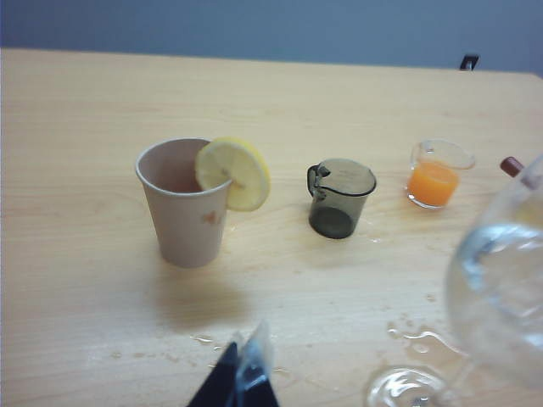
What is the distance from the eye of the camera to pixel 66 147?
0.440 meters

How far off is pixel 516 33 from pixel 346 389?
7.763ft

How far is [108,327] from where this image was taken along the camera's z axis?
0.928 ft

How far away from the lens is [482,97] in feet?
2.371

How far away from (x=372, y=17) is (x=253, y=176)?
176.8 cm

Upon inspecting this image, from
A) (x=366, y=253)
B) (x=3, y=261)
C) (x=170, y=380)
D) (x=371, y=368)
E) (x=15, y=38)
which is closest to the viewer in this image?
(x=170, y=380)

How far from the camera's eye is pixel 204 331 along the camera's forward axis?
0.291 m

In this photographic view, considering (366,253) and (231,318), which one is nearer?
(231,318)

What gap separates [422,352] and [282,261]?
13.6 cm

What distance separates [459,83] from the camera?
0.757m

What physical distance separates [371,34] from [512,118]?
133.0 cm

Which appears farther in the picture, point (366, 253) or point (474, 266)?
point (366, 253)

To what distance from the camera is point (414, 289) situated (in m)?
0.349

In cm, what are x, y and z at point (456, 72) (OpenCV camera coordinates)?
(36.8, -27.3, 80.1)

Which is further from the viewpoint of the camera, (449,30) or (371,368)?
(449,30)

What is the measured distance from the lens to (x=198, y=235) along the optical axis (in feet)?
1.001

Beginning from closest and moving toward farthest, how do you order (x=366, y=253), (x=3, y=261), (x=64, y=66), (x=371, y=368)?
(x=371, y=368)
(x=3, y=261)
(x=366, y=253)
(x=64, y=66)

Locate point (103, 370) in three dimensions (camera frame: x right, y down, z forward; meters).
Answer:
(-0.117, 0.111, 0.259)

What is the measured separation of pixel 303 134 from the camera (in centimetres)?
53.4

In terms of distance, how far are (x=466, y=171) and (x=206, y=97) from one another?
382 mm

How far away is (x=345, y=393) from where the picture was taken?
269mm

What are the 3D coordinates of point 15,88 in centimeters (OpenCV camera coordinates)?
(-35.5, -15.7, 52.1)

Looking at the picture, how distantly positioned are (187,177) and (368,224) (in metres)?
0.195
